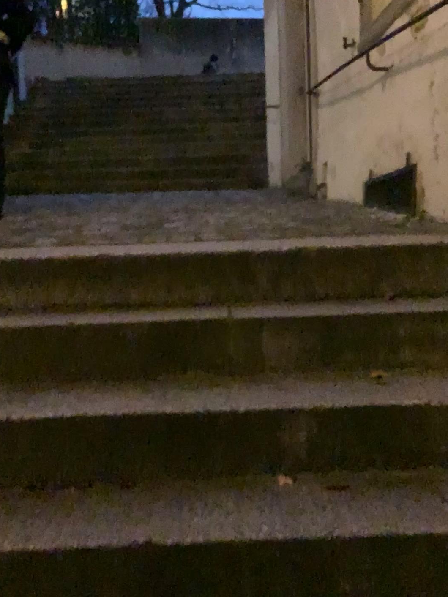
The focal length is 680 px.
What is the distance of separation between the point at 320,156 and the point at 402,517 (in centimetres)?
393

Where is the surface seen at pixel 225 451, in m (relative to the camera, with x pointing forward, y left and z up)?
(1.51, 0.00, -0.34)

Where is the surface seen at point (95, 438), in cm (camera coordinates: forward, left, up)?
(151, 29, -31)

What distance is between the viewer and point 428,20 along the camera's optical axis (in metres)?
3.04

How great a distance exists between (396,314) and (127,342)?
74 cm

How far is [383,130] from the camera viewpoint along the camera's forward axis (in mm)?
3644

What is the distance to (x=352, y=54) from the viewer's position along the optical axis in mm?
4222

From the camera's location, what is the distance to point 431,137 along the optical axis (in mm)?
3029

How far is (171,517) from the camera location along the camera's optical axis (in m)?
1.29

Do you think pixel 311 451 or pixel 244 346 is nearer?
pixel 311 451

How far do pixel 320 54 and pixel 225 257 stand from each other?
10.3 ft

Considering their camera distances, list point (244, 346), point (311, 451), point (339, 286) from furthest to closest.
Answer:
point (339, 286)
point (244, 346)
point (311, 451)

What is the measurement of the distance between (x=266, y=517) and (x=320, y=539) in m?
0.12

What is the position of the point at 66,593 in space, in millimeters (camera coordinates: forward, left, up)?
(1230, 289, -542)

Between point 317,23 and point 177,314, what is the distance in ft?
11.8

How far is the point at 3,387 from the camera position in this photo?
1.75 metres

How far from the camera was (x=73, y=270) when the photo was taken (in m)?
2.12

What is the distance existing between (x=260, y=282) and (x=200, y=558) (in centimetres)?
101

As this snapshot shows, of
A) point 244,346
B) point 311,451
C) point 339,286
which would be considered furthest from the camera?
point 339,286

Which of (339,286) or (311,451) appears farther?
(339,286)

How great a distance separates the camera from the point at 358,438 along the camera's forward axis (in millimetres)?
1507

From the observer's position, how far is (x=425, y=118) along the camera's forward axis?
3095 mm
